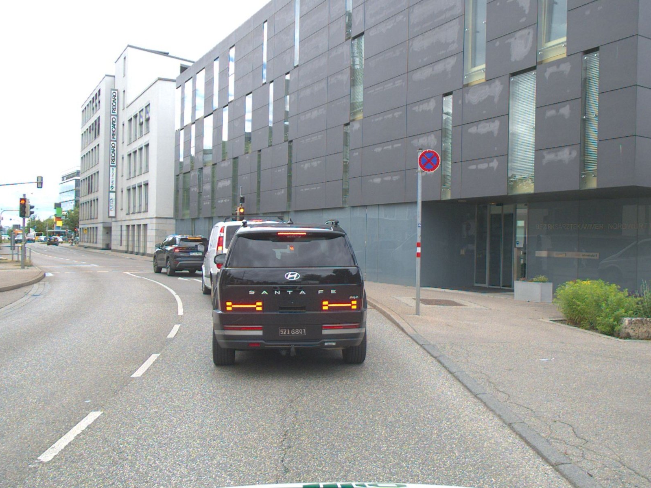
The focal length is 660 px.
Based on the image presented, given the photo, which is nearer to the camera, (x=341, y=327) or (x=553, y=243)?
(x=341, y=327)

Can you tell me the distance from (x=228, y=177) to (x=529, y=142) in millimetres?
24372

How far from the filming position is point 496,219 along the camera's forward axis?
23848mm

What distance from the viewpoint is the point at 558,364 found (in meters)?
7.95

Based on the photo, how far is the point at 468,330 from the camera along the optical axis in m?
10.9

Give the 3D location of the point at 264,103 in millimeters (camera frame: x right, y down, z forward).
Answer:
(-3207, -7029, 34364)

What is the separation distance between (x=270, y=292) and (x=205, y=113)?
38.0m

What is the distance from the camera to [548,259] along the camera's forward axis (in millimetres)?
20799

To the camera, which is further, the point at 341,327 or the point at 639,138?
the point at 639,138

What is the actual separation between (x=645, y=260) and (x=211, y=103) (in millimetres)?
30762

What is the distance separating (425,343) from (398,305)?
463cm

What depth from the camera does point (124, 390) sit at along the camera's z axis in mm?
6742

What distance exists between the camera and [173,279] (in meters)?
25.1

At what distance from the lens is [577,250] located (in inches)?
784

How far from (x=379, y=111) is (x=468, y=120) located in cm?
520

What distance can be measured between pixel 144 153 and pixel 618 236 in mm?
49470

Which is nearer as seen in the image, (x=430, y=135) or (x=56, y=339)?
(x=56, y=339)

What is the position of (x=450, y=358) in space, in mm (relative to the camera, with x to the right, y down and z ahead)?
(1585, 1388, 8347)

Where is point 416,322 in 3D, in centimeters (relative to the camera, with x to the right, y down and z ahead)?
(160, 132, 1159)

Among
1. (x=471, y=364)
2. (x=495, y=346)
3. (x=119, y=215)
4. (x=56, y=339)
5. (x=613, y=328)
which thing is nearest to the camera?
(x=471, y=364)

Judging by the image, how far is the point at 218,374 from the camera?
7.56m

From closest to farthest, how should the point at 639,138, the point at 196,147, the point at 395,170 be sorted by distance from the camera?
1. the point at 639,138
2. the point at 395,170
3. the point at 196,147

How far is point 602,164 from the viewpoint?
15431mm
